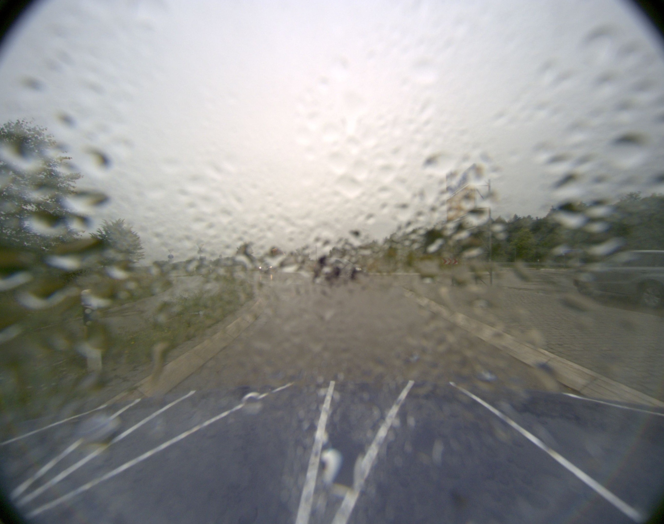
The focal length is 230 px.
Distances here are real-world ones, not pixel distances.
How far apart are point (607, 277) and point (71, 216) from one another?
746 inches

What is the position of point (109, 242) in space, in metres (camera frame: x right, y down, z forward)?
(-22.16, -2.14, 23.03)

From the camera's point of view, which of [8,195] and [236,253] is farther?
[236,253]

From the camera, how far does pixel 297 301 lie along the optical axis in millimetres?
9049

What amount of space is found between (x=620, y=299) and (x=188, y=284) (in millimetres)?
19256

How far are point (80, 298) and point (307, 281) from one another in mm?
10873

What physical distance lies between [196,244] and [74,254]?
1972 cm

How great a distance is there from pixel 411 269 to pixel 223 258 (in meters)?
34.2

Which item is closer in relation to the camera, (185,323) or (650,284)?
(185,323)

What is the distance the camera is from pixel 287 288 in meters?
12.5

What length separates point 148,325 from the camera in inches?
202

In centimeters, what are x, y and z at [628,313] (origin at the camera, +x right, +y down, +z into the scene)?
(762, 125, 602)

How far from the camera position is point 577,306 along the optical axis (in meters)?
6.08

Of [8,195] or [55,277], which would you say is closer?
[8,195]

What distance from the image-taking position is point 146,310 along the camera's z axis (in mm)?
7110

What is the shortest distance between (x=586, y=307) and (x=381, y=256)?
19.3 metres

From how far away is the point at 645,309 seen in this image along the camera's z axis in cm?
639

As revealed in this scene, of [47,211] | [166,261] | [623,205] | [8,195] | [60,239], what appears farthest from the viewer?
[623,205]

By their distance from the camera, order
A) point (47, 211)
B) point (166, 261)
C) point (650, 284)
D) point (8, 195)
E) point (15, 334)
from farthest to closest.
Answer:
point (166, 261) → point (47, 211) → point (8, 195) → point (650, 284) → point (15, 334)

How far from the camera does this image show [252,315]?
6.54m

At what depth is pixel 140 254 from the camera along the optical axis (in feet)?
84.5

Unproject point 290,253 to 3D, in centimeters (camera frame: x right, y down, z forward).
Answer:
(-1087, -271, 5856)

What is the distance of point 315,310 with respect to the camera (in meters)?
7.58
